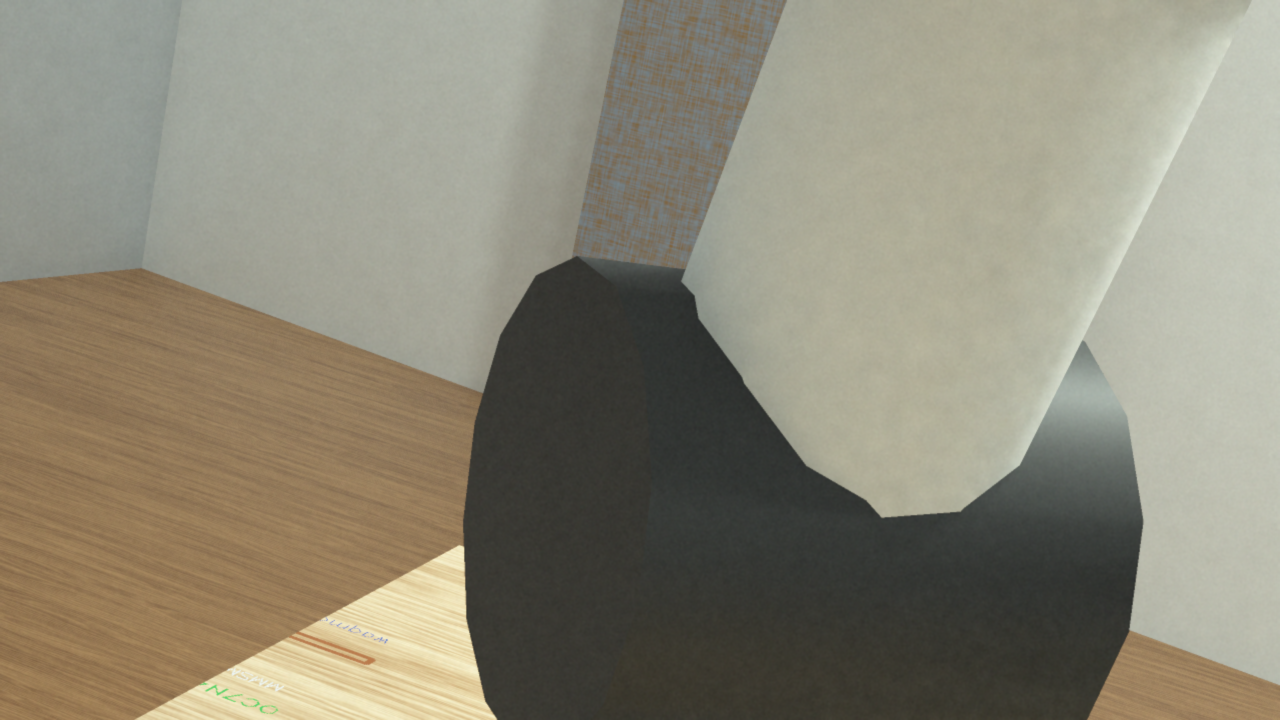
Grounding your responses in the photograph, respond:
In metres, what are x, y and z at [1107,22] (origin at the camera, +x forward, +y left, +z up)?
(0.339, -0.076, 0.055)

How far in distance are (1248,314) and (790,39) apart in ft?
10.67

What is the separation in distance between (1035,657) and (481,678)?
0.12 m

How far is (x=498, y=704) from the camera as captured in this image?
430 mm

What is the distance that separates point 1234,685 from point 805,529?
10.710ft

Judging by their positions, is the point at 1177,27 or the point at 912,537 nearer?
the point at 1177,27

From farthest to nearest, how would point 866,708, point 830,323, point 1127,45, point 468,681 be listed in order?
1. point 468,681
2. point 866,708
3. point 830,323
4. point 1127,45

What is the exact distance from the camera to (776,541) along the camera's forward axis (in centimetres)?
38.1

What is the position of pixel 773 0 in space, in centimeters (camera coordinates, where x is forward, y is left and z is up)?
(359.4, -23.0, 61.8)

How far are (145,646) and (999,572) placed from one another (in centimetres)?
245.8

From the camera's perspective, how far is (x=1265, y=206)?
3440mm

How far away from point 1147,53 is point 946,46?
3.3cm

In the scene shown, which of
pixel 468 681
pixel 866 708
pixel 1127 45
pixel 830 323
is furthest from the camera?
pixel 468 681

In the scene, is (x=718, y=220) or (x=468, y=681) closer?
(x=718, y=220)

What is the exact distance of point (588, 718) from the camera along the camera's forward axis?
38.7cm

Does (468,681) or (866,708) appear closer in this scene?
(866,708)

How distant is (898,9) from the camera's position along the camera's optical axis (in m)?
0.35

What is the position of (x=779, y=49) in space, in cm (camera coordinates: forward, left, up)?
(37.9, -2.5, 5.6)

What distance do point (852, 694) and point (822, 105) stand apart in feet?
0.38

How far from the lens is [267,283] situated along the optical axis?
4.51 m

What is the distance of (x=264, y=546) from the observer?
3167 mm

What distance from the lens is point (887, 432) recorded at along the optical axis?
38.1 centimetres

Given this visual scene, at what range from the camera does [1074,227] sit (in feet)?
1.19
